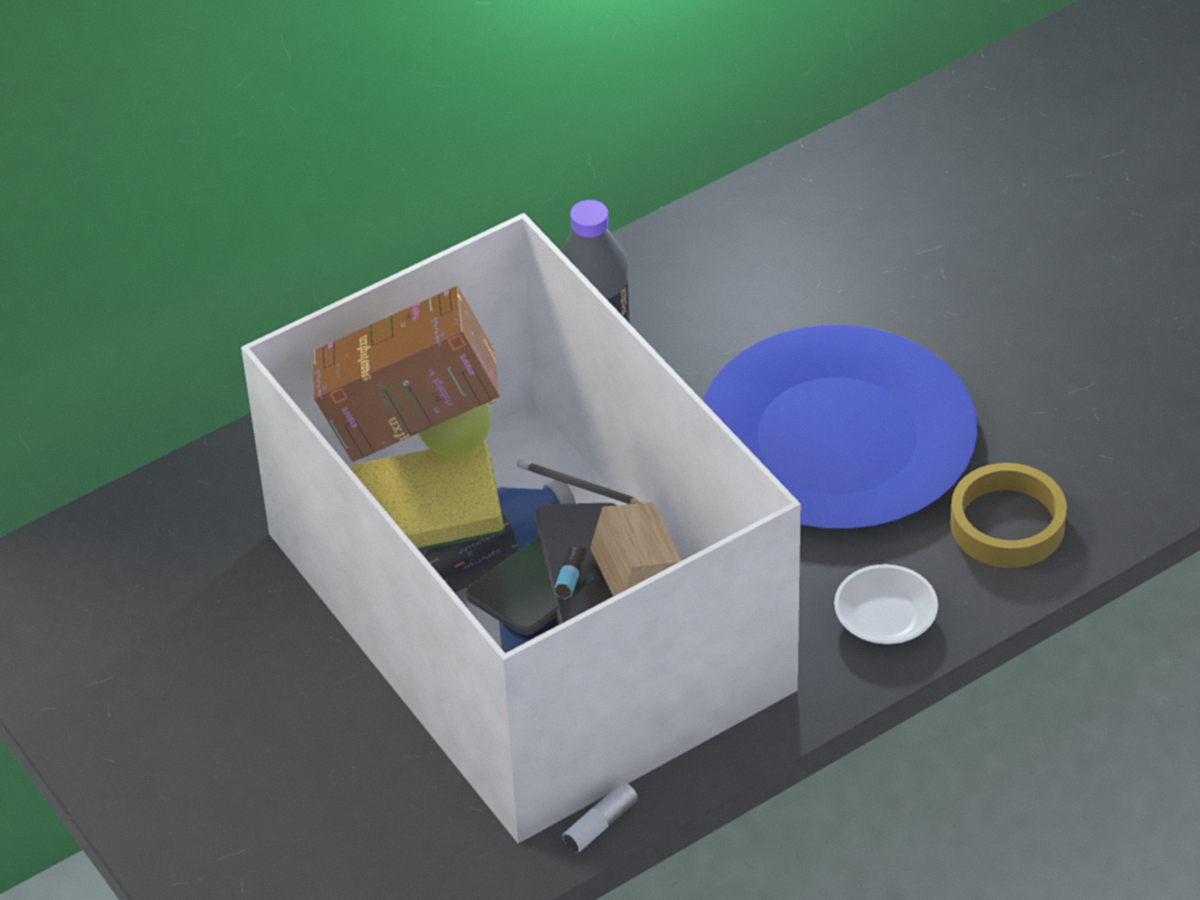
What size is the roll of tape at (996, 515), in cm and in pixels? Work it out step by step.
Real size ≈ 9.2 cm
Edge pixels: (951, 515), (1065, 515)
Size in the image = 1065 − 951 = 114 px
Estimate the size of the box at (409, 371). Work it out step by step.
Real size ≈ 13.9 cm
Edge pixels: (322, 411), (486, 337)
Size in the image = √((486 − 322)² + (411 − 337)²) = 180 px
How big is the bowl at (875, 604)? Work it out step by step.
Real size ≈ 8.1 cm
Edge pixels: (835, 604), (937, 604)
Size in the image = 937 − 835 = 102 px
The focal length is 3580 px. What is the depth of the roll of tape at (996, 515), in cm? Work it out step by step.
Depth = focal length × real size ÷ size in the image = 3580 × 9.2 ÷ 114 = 288.9 cm
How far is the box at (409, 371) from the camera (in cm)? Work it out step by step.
Depth = focal length × real size ÷ size in the image = 3580 × 13.9 ÷ 180 = 276.5 cm
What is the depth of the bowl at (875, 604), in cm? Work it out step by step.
Depth = focal length × real size ÷ size in the image = 3580 × 8.1 ÷ 102 = 284.3 cm
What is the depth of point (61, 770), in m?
2.780
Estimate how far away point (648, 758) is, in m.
2.749
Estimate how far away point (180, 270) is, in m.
3.066
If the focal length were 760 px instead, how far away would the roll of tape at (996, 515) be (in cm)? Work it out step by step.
Depth = focal length × real size ÷ size in the image = 760 × 9.2 ÷ 114 = 61.3 cm
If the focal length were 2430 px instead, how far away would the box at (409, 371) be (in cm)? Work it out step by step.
Depth = focal length × real size ÷ size in the image = 2430 × 13.9 ÷ 180 = 187.7 cm
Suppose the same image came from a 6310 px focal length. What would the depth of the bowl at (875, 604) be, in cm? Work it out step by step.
Depth = focal length × real size ÷ size in the image = 6310 × 8.1 ÷ 102 = 501.1 cm
